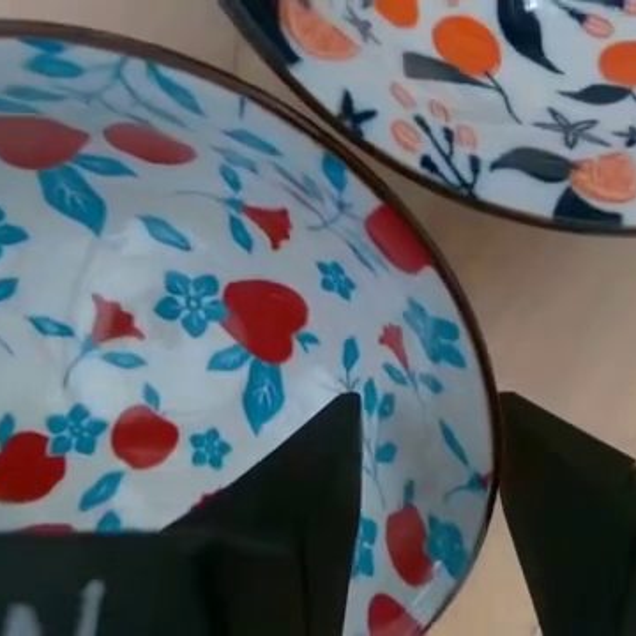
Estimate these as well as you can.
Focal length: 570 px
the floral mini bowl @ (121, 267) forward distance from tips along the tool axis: 1.9cm
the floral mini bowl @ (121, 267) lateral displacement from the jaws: Left by 6.4cm
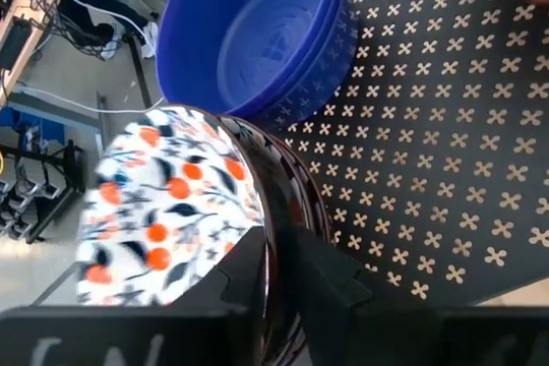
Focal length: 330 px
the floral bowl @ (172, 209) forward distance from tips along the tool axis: 3.6cm
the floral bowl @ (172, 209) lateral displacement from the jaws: Left by 4.5cm
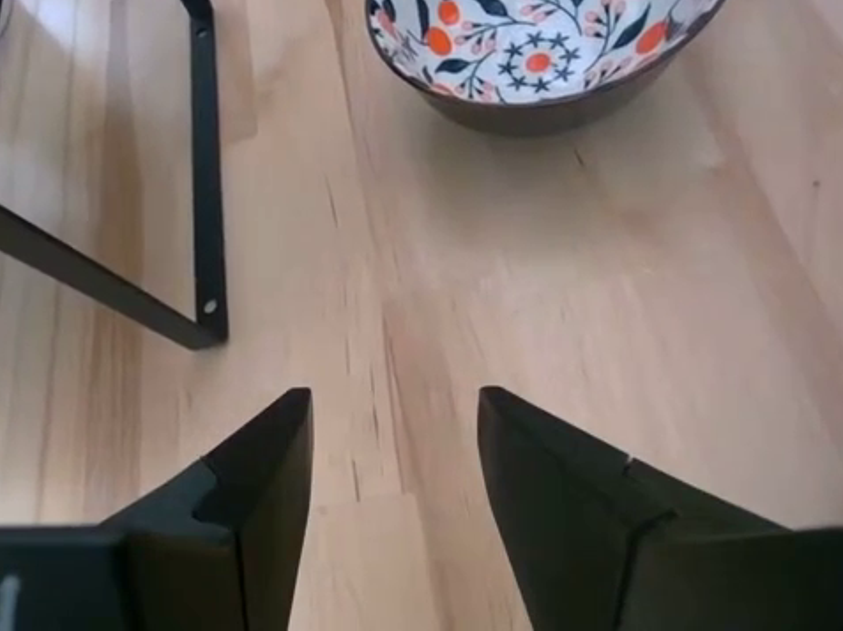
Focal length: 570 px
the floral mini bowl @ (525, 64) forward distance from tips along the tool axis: 15.9cm
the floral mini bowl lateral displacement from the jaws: Right by 6.3cm
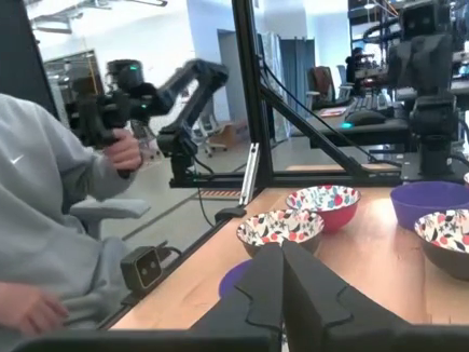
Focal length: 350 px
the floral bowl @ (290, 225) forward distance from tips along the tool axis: 38.0cm
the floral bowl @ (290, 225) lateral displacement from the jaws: Right by 5.1cm
